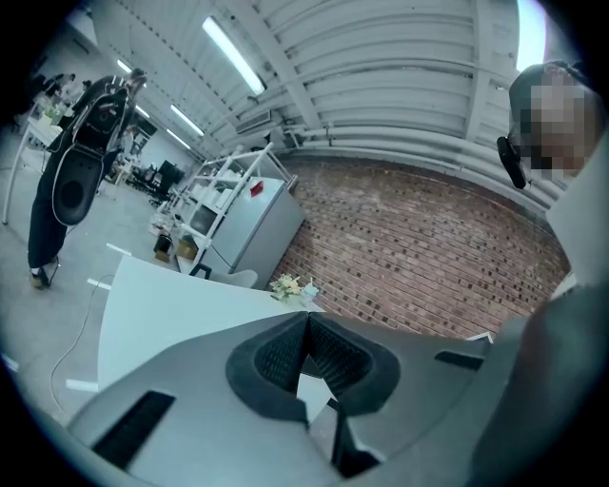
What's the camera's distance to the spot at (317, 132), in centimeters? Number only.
159.7
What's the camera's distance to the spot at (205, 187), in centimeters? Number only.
203.2
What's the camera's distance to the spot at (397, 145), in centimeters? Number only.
121.4
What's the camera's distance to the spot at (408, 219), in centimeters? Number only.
119.2
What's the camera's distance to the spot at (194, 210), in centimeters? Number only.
182.7
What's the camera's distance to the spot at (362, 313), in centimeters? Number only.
108.5
